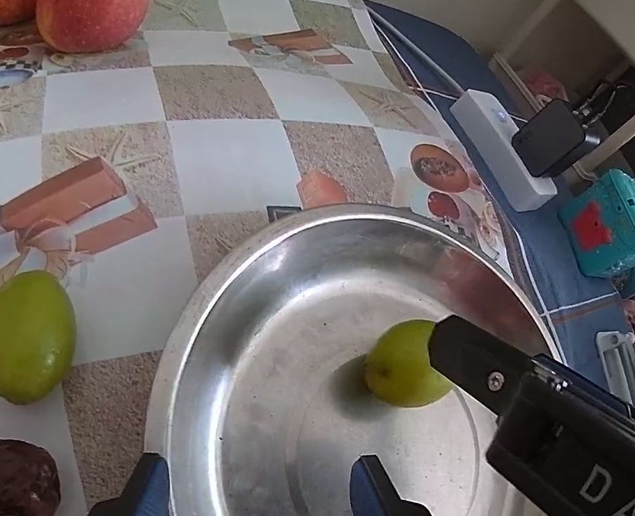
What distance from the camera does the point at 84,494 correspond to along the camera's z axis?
0.12 metres

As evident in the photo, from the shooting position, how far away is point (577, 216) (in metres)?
0.35

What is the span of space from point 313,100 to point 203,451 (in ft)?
0.70

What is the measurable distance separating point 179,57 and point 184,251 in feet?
0.49

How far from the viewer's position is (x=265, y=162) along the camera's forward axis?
0.725 feet

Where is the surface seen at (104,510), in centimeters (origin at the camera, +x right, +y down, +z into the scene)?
(-4.6, 5.4, 7.3)

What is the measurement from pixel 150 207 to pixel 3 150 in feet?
0.28

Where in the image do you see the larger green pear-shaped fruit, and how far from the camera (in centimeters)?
[26, 338], 11.3 centimeters

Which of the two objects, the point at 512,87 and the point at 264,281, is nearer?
the point at 264,281

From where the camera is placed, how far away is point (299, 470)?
16.0cm

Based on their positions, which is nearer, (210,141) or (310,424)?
(310,424)

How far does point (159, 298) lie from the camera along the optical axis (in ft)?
0.56

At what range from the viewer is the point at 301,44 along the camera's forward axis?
1.043 ft

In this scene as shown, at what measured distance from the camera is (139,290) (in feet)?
0.55

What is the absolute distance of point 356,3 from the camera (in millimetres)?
371

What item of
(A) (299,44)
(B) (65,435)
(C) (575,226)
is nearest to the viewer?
(B) (65,435)

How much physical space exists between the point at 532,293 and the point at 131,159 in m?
0.26

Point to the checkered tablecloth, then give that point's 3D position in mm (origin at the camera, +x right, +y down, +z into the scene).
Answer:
[221,90], at (-53, -101, 237)

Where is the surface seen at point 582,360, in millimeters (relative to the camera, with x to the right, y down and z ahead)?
(212, 67, 285)
